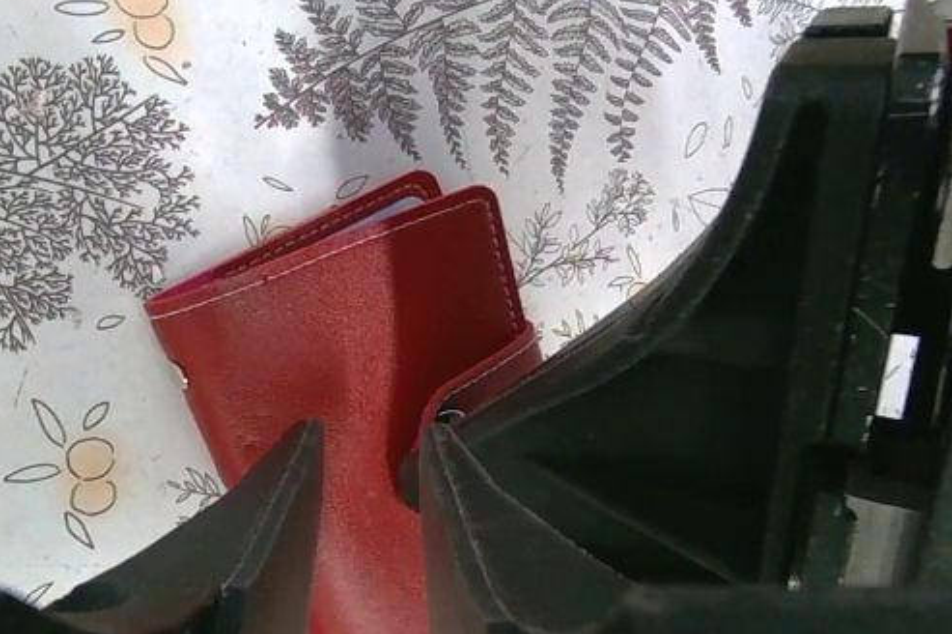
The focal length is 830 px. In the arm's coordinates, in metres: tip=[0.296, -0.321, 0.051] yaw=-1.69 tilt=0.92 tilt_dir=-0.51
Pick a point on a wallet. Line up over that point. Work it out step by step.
Wallet: at (354, 325)
Spot straight below the gripper: (314, 417)
Offset right in the image ≈ 0.009 m
Offset up in the image ≈ 0.019 m
Image right, in the arm's axes = (cos(yaw), sin(yaw)) = (cos(-1.69), sin(-1.69)) = (-0.119, -0.993)
Image up, in the arm's axes = (-sin(yaw), cos(yaw)) = (0.993, -0.119)
Move = offset right × image right + offset up × image up = 0.009 × (-0.119, -0.993) + 0.019 × (0.993, -0.119) = (0.018, -0.011) m
New position = tip + move = (0.296, -0.321) + (0.018, -0.011) = (0.314, -0.332) m
Distance to move = √(0.018² + (-0.011)²) = 0.021 m
Lined up already (within 0.02 m)? 0.021 ≥ 0.02, so no
